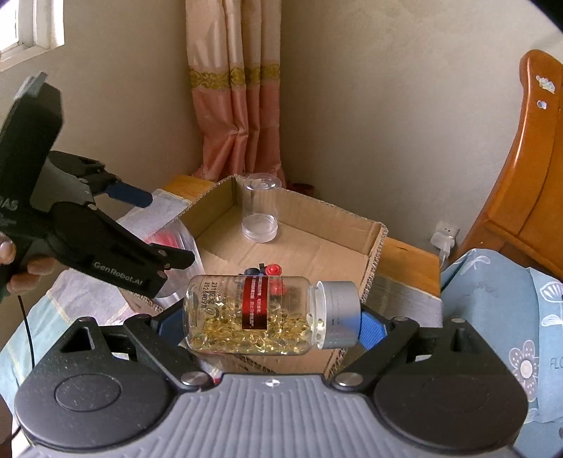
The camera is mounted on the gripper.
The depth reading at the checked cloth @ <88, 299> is 0.31 m.
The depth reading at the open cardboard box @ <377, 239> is 0.34 m.
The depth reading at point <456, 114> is 0.57 m.
